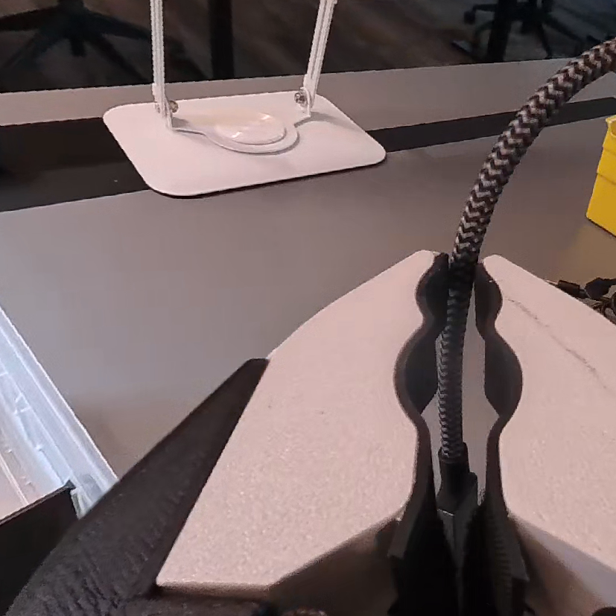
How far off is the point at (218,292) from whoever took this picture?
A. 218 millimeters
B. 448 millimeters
B.
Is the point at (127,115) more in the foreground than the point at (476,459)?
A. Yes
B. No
B.
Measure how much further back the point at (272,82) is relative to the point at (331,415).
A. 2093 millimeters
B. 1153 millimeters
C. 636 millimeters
C.
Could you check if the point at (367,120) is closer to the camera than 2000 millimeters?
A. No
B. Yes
B.
